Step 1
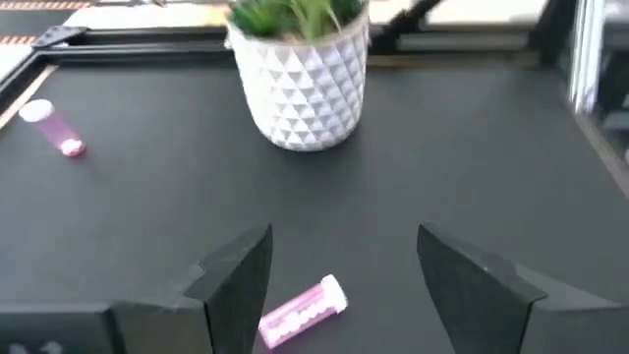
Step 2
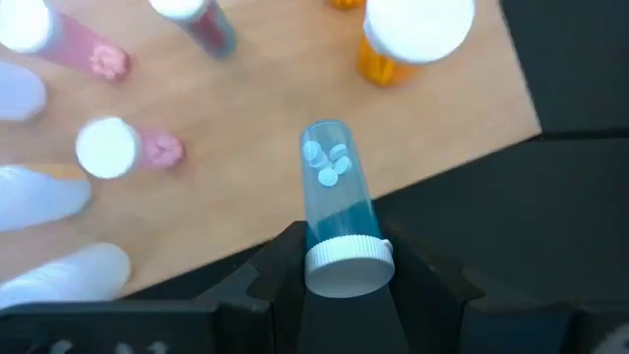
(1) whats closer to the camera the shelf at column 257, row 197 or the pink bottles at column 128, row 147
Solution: the pink bottles
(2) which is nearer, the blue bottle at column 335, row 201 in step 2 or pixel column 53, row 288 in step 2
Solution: the blue bottle at column 335, row 201 in step 2
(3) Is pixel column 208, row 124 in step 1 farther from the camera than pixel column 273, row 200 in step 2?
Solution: yes
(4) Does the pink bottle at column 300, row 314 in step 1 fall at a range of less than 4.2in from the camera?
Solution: no
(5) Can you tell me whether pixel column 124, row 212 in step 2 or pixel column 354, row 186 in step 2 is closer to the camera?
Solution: pixel column 354, row 186 in step 2
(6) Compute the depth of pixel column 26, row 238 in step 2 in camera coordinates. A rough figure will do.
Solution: approximately 8in
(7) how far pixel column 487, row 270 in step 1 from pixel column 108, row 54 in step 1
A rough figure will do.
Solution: approximately 22in
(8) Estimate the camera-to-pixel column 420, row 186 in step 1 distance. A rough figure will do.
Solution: approximately 12in
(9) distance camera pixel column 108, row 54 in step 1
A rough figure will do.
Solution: approximately 18in
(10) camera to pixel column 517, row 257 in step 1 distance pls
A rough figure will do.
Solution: approximately 10in
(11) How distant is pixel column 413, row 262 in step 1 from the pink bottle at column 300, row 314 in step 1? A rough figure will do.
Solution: approximately 4in
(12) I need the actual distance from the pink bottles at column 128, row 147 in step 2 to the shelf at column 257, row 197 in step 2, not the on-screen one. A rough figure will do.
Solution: approximately 3in
